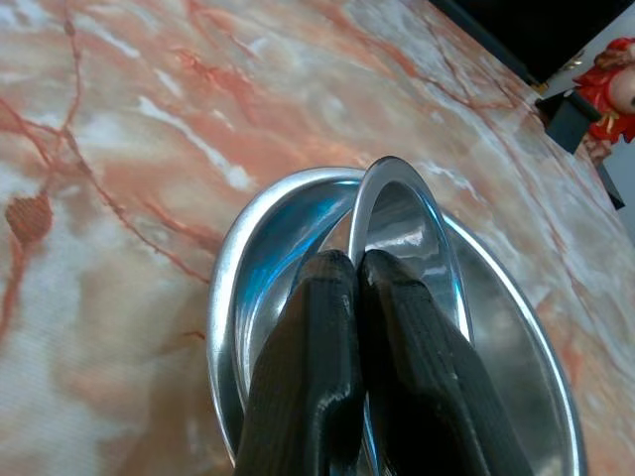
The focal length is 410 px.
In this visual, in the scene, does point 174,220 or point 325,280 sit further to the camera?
point 174,220

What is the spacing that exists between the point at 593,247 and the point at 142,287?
1.614 feet

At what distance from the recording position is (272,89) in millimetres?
273

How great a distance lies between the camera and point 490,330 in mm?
198

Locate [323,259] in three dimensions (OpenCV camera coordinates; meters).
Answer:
(0.000, 0.005, 0.091)

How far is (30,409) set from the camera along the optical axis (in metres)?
0.113

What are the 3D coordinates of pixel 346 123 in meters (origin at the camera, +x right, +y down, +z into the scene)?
(0.018, -0.086, 0.302)

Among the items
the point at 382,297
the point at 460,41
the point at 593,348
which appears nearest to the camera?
the point at 382,297

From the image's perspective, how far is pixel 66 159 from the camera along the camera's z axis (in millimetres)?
165

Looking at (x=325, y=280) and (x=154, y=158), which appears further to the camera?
(x=154, y=158)

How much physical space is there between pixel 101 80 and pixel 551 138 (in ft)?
2.134

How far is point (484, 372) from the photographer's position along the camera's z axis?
0.207 feet

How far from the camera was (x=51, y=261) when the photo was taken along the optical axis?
0.456ft

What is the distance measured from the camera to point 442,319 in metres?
0.069

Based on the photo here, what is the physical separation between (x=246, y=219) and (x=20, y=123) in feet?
0.346

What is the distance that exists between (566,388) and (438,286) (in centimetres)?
7.1

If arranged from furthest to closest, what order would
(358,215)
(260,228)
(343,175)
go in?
1. (343,175)
2. (260,228)
3. (358,215)

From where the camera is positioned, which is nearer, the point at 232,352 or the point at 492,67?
the point at 232,352

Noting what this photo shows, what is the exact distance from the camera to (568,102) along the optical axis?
0.628m

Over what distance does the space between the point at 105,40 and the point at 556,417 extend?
11.35 inches

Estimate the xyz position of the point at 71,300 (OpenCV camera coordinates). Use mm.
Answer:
(-85, 21, 135)

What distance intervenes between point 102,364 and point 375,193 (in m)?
0.103

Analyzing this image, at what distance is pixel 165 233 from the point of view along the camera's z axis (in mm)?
169
